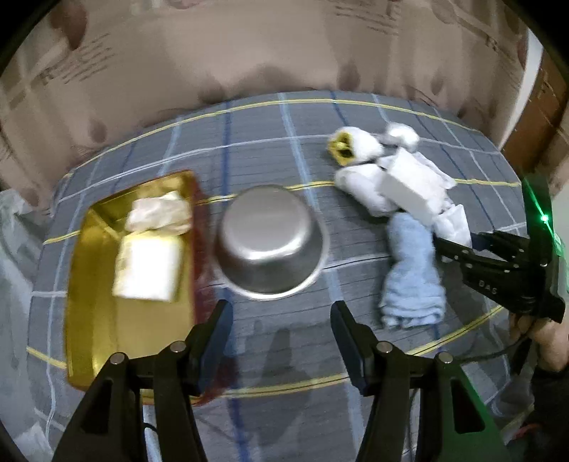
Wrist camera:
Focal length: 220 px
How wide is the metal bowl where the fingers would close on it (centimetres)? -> Roughly 10.8 cm.
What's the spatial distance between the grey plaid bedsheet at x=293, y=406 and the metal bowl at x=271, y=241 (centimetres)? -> Roughly 14.8 cm.
